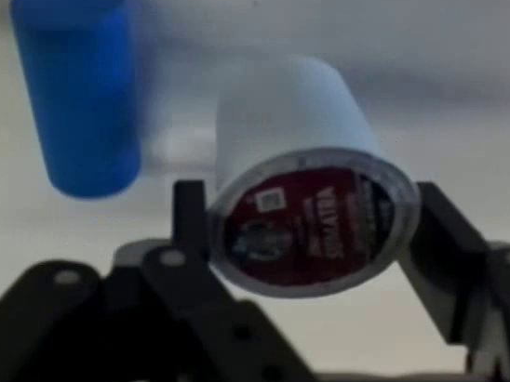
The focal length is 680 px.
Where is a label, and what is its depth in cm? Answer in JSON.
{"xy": [306, 225], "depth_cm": 15.4}
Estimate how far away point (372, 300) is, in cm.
30.2
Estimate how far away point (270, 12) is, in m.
0.200
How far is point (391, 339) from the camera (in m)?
0.325
